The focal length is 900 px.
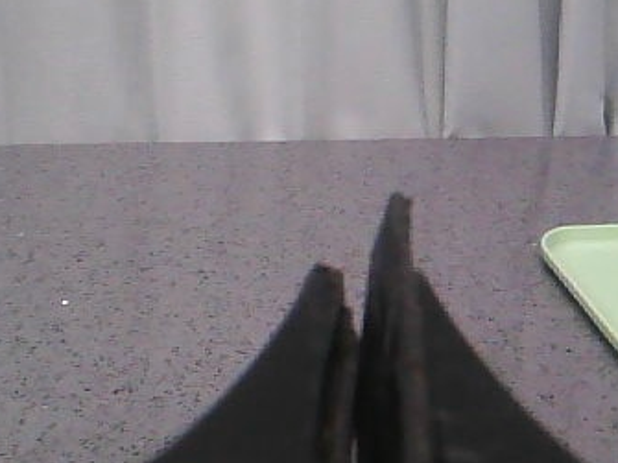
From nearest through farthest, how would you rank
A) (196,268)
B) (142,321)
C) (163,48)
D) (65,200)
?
(142,321) < (196,268) < (65,200) < (163,48)

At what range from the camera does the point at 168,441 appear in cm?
43.4

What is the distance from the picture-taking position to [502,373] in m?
0.48

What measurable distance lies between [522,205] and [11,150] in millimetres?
429

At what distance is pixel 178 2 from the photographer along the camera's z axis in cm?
76.3

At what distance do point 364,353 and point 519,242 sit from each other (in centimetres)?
52.6

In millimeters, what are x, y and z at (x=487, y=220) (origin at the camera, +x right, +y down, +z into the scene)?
(133, -8, 666)

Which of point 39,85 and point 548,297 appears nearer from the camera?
point 548,297

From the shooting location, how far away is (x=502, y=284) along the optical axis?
0.57 meters

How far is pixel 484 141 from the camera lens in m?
0.83

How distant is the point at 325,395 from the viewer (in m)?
0.09

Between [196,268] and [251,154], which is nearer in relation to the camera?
[196,268]

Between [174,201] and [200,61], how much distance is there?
15.8 cm

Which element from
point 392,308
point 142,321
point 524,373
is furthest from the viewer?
point 142,321

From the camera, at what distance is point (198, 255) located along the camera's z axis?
0.61 meters

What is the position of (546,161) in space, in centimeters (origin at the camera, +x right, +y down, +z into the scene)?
(21.0, -6.1, 78.5)

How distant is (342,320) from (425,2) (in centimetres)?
71.4

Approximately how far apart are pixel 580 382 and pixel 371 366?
38.9 centimetres

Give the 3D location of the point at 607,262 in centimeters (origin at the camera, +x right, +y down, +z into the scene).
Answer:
(19.8, 2.1, 59.4)

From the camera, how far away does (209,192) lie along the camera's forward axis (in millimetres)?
708

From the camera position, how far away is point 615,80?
2.788 feet

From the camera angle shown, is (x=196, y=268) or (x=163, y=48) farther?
(x=163, y=48)

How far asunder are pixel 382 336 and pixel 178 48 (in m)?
0.70
